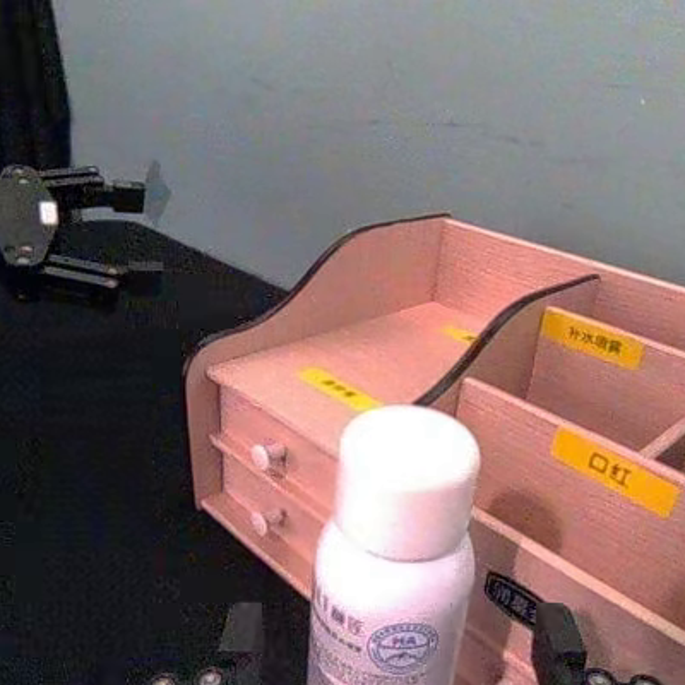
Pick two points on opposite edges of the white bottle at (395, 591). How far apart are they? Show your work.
Real size ~ 4.0 cm
Opposite edges: (316, 587), (468, 596)
Apparent size = sqrt((468 - 316)**2 + (596 - 587)**2) = 152 px
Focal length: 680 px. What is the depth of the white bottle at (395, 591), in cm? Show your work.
Depth = focal length * real size / apparent size = 680 * 4.0 / 152 = 17.9 cm
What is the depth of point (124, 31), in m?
0.754
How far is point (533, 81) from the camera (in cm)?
43.6
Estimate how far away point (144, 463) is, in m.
0.400
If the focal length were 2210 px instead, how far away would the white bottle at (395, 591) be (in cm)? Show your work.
Depth = focal length * real size / apparent size = 2210 * 4.0 / 152 = 58.2 cm
